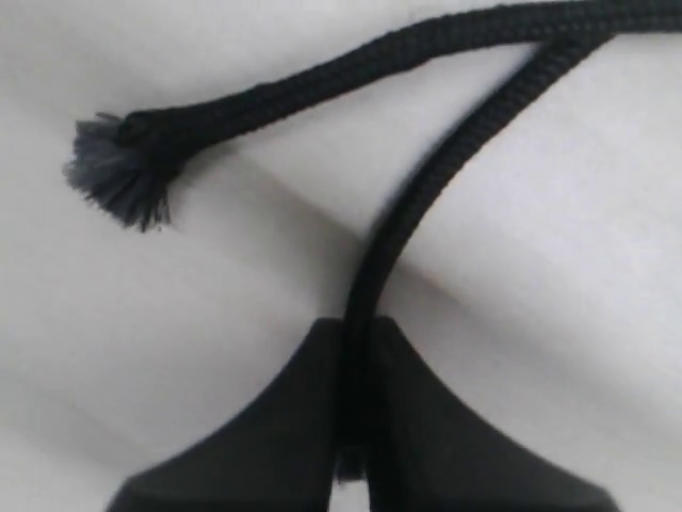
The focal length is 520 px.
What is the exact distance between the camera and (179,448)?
135mm

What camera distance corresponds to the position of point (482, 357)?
0.128 m

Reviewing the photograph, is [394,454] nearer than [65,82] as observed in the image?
Yes

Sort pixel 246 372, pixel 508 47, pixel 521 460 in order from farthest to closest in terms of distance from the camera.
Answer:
pixel 246 372
pixel 508 47
pixel 521 460

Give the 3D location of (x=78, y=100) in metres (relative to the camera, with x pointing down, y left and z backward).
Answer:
(-0.028, 0.054, -0.110)

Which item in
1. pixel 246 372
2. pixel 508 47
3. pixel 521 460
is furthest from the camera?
pixel 246 372

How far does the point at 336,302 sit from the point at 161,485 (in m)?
0.072

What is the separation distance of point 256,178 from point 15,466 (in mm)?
99

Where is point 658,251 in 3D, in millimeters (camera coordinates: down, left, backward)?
(4, -72, -121)

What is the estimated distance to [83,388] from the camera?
0.129m

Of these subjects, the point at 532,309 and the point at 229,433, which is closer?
the point at 229,433

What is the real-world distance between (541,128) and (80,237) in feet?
0.340

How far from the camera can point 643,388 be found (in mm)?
131

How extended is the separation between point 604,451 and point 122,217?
130 millimetres

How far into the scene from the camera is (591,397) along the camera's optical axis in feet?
0.430

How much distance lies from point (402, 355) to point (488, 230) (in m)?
0.039

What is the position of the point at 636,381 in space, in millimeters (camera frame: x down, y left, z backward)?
(36, -73, -130)

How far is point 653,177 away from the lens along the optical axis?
116 millimetres

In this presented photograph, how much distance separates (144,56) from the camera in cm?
10.7

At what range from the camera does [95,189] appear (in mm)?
106

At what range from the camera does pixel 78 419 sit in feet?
0.433

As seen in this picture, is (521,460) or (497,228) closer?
(521,460)

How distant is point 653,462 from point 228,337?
113 mm
